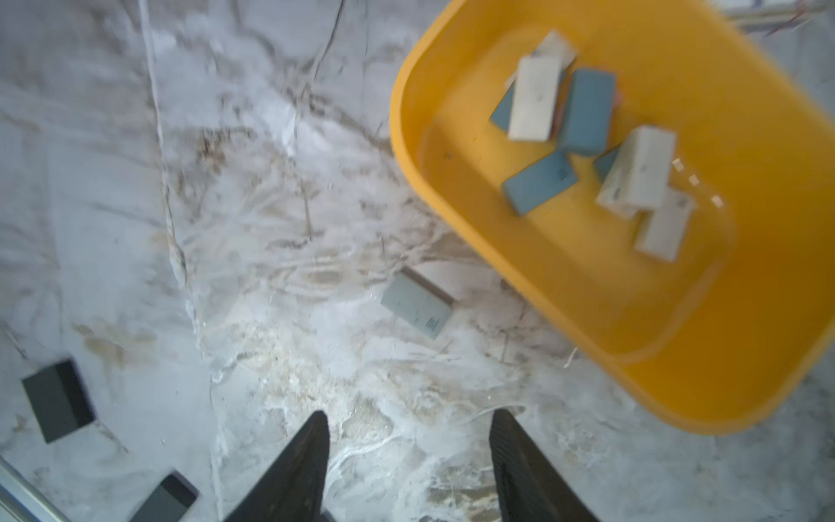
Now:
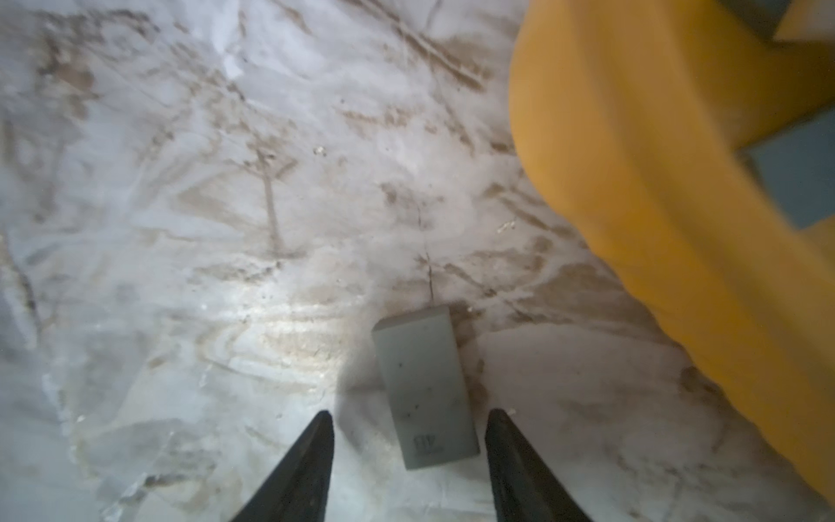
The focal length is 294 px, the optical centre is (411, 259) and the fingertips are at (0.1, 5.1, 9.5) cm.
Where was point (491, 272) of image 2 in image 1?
[410, 238]
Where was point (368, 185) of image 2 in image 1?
[352, 200]
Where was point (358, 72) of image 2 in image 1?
[348, 152]
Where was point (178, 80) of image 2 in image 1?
[265, 157]
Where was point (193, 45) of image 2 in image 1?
[273, 142]
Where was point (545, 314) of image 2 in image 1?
[436, 256]
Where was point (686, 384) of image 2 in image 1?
[503, 287]
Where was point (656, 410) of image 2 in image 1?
[491, 300]
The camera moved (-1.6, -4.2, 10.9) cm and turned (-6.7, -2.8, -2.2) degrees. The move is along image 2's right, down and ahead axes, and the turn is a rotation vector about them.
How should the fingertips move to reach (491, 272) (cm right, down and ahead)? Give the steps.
In image 1: (410, 238)
Lens distortion: small
With the camera's turn undone = (410, 238) rotated by (6.7, 2.8, 2.2) degrees = (426, 203)
Disparity in y = 203 − 272 = -69 px
Pixels from centre = 203 − 259 = -56 px
Depth = (focal length × move down − pixels from centre × move ahead) ÷ disparity = (294 × (-4.2) − (-56) × 10.9) ÷ (-69) = (-1234.8 − (-610.4)) ÷ (-69) = -624.4 ÷ (-69) = 9.0 cm
Right of the camera = (x − centre x) × depth ÷ focal length = (491 − 411) × 9.0 ÷ 294 = 2.4 cm
Down from the camera = (y − centre y) × depth ÷ focal length = (272 − 259) × 9.0 ÷ 294 = 0.4 cm
Offset = (right, down, depth) − fingertips = (2.4, 0.4, 9.0) − (0.1, 5.1, 9.5) = (2.3, -4.7, -0.5) cm
Between the fingers? no
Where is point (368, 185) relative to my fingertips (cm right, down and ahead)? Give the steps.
In image 1: (352, 200)
Lens distortion: small, but non-square pixels can throw off triangulation
Estimated depth ≈ 9.4 cm
Right of the camera ≈ -1.4 cm
Down from the camera ≈ -2.2 cm
Offset = (right, down, depth) − fingertips = (-1.4, -2.2, 9.4) − (0.1, 5.1, 9.5) = (-1.5, -7.3, -0.1) cm
Between the fingers? no
